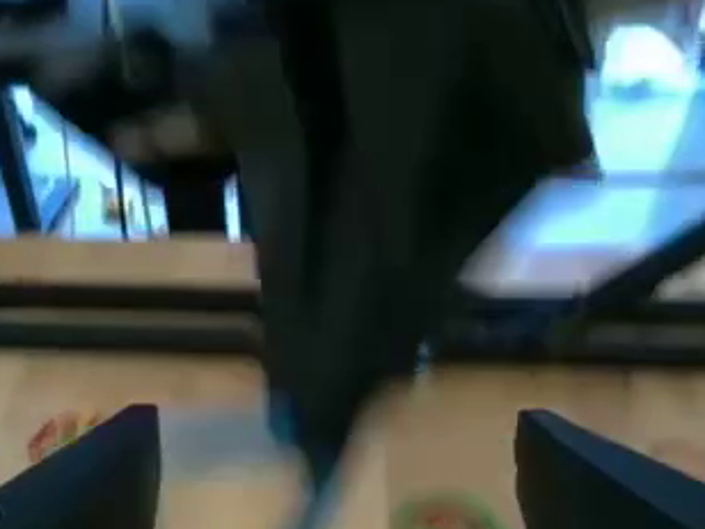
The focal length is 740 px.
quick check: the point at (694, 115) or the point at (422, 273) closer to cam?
point at (422, 273)
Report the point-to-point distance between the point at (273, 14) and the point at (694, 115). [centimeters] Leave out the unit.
317.6
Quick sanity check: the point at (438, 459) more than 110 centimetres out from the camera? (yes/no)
no
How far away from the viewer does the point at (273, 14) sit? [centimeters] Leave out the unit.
15.3
